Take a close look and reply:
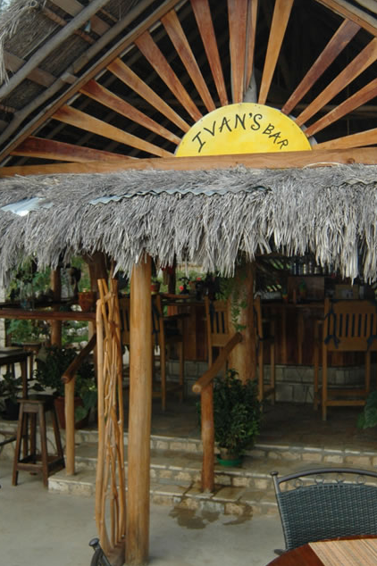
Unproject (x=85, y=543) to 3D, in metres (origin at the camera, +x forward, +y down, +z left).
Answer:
(4.61, 1.76, 0.70)

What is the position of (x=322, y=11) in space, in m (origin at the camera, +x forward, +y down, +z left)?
(6.46, -2.65, -1.31)

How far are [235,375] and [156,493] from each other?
1.19m

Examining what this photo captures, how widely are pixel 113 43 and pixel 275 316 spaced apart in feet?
11.6

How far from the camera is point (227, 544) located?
4535 mm

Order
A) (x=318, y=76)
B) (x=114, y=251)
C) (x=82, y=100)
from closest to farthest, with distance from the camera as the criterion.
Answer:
1. (x=114, y=251)
2. (x=318, y=76)
3. (x=82, y=100)

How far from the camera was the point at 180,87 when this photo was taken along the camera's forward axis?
5.09 meters

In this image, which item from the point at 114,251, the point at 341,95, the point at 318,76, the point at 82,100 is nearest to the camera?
the point at 114,251

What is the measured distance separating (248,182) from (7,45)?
2.18m

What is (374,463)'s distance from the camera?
547 cm

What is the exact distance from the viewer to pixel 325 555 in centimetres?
274

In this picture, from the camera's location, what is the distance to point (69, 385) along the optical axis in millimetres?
5638

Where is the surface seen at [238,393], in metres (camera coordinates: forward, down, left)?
(5.62, 0.92, -0.41)

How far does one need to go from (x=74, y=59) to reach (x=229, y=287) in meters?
2.44

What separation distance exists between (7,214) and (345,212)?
2184mm

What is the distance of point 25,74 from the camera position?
201 inches

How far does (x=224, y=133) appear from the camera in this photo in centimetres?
506

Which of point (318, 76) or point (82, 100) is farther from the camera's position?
point (82, 100)

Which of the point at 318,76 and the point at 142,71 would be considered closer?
the point at 318,76

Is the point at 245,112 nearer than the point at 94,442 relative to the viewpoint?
Yes

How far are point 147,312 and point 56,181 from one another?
1.33 meters

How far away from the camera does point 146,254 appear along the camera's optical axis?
4156mm

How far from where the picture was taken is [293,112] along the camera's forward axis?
7.66 metres
